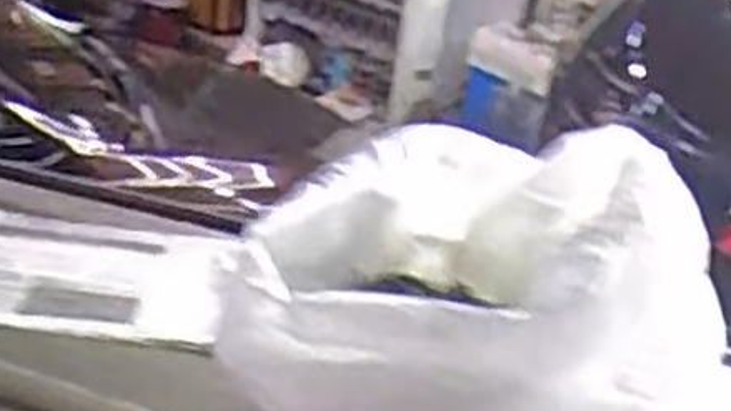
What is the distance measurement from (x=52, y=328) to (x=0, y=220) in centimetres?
26.4

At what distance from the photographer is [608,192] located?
3.465ft

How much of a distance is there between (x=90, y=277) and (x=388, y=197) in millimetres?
399

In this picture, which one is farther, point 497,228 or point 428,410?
point 497,228

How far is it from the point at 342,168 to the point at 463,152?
0.13m

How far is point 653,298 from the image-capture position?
0.91 meters

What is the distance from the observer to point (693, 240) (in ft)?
3.12

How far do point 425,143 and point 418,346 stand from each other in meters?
0.26

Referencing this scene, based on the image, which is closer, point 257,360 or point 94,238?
point 257,360

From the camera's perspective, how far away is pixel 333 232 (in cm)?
102.9

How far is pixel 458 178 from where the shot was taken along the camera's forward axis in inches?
43.71

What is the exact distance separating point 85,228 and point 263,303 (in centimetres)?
57.8

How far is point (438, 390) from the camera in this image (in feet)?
2.87

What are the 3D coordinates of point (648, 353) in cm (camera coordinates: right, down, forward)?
(21.4, 11.2, 92.1)

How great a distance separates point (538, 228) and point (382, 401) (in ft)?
0.91

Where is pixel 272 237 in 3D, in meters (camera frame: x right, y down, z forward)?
(-0.075, 0.025, 0.961)

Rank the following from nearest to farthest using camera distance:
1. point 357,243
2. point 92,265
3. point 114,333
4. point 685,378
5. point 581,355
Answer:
point 581,355 < point 685,378 < point 357,243 < point 114,333 < point 92,265

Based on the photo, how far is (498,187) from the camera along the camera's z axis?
1135 mm

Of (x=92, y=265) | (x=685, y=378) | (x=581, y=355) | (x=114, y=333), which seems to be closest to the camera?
(x=581, y=355)

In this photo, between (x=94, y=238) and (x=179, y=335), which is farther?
(x=94, y=238)

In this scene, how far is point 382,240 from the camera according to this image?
108.6cm

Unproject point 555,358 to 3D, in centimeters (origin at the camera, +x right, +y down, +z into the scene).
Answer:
(13.5, 11.0, 86.4)

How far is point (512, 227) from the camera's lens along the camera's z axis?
1.08 meters
